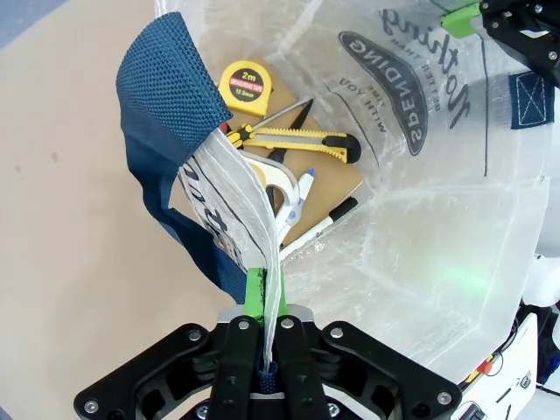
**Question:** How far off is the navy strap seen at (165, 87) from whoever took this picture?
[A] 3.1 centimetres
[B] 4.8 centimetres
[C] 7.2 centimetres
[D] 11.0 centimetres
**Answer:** D

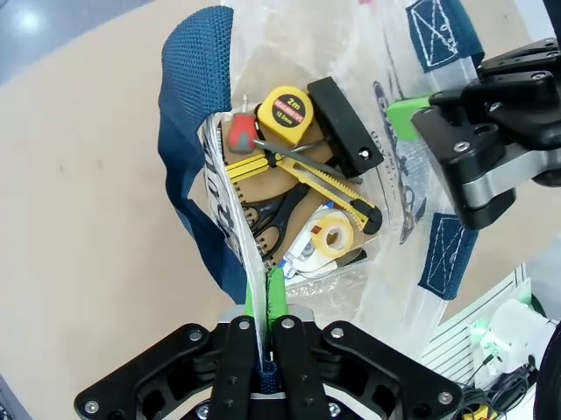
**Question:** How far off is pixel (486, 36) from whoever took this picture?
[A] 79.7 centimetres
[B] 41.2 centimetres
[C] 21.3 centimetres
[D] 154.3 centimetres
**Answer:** B

